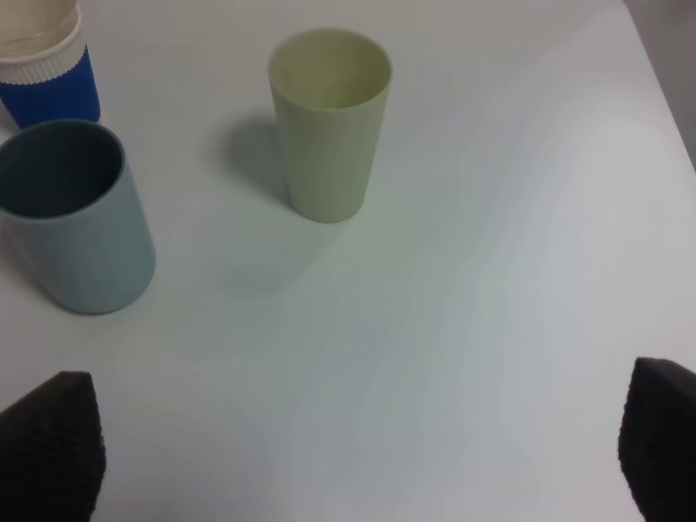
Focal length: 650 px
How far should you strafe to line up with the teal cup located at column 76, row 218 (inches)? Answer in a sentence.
Measured sideways from the fingers, the position of the teal cup located at column 76, row 218 is 5.2 in left.

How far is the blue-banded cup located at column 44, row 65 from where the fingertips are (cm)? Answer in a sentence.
The gap from the gripper tips to the blue-banded cup located at column 44, row 65 is around 38.3 cm.

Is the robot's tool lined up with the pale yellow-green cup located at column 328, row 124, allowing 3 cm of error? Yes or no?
yes

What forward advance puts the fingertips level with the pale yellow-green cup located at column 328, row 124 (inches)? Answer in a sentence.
The approach-axis offset between the TCP and the pale yellow-green cup located at column 328, row 124 is 10.3 in.

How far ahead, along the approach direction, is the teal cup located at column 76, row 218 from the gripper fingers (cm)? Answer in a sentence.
Looking down the gripper's axis, the fingertips are behind the teal cup located at column 76, row 218 by 20.4 cm.

